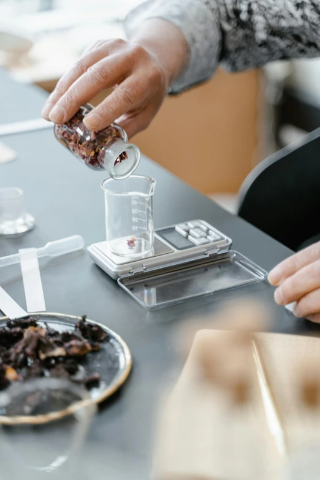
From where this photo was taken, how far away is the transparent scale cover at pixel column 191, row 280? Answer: That's 73.6 cm.
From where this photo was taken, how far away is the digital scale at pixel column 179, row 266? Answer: That's 75.5 cm.
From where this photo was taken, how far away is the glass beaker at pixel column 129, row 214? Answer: That's 75.5 cm.
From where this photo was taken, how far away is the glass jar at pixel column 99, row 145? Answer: That's 74.4 cm.
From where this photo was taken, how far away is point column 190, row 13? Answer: That's 90.3 cm.
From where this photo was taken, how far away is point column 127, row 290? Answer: That's 71.5 cm.
